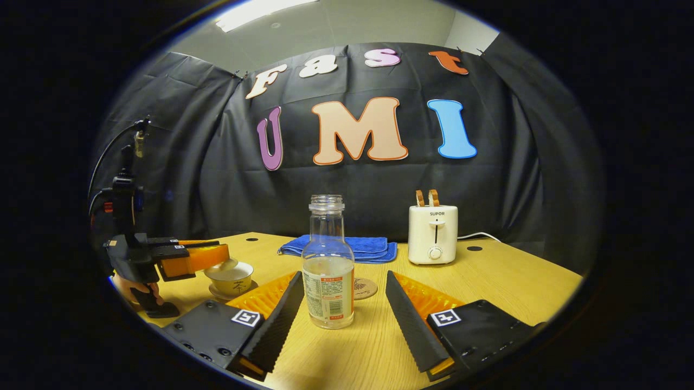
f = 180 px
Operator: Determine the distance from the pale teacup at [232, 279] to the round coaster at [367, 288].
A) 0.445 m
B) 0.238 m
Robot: B
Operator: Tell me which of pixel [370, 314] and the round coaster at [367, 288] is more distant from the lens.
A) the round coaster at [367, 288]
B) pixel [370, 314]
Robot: A
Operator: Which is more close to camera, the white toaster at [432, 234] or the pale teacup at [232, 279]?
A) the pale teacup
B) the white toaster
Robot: A
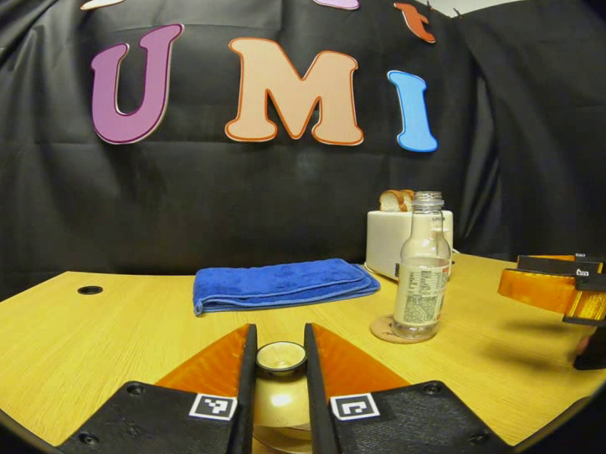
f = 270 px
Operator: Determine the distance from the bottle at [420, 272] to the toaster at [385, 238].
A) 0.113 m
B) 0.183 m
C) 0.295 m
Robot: C
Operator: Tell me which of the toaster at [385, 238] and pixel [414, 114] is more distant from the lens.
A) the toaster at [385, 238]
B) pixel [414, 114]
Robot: B
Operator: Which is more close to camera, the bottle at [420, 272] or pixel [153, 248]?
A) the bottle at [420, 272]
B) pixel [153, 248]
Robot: A
